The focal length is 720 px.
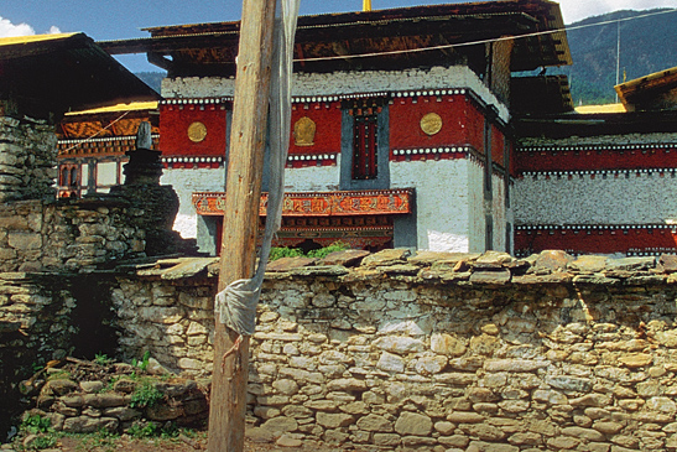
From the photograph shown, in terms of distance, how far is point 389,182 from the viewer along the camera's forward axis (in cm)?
1579

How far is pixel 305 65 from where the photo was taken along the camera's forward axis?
16281 mm

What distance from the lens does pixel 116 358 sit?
31.3 ft

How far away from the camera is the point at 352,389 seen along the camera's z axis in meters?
8.30

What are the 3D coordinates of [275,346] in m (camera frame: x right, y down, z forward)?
(-0.75, 1.42, 8.61)

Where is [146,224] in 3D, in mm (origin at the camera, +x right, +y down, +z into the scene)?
(-2822, -20, 10578)

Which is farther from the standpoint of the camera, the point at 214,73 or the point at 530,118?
the point at 530,118

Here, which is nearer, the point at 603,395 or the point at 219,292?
the point at 219,292

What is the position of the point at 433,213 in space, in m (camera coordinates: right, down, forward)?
(2.03, -0.27, 15.53)

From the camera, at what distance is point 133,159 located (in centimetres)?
1168

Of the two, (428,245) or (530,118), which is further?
(530,118)

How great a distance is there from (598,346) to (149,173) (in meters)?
7.46

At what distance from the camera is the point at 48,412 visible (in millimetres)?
8531

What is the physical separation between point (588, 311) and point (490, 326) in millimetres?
1009

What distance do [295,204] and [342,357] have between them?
7984mm

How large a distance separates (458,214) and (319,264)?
24.6ft

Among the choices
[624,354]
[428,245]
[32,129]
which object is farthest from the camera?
[428,245]

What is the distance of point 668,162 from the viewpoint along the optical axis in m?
19.8

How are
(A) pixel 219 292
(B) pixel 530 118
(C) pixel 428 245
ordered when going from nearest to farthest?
(A) pixel 219 292
(C) pixel 428 245
(B) pixel 530 118

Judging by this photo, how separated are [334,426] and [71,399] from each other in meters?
3.11

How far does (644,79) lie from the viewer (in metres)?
19.4

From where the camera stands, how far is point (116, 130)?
20.0 metres

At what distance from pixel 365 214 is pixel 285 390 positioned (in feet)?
24.7
